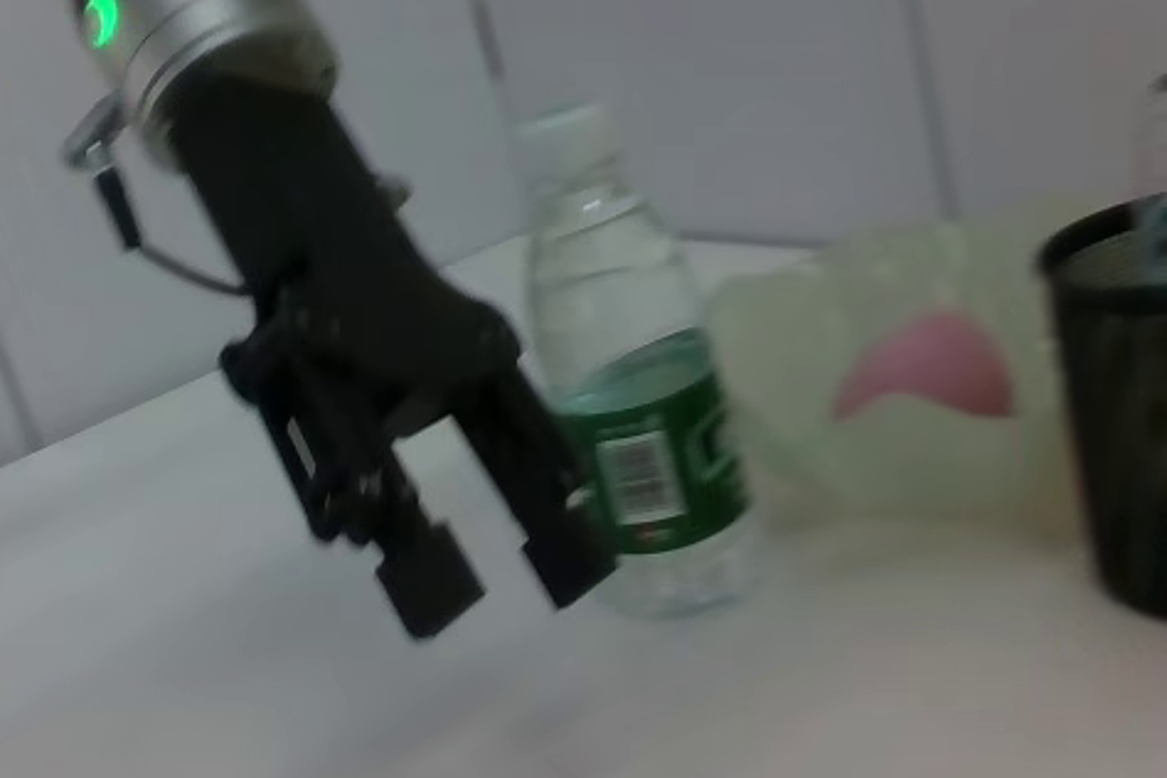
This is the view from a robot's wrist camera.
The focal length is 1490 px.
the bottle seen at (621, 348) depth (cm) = 48.9
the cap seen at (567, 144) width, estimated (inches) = 0.8
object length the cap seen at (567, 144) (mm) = 30
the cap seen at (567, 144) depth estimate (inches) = 18.9
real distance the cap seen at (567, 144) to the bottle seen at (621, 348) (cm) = 6.9
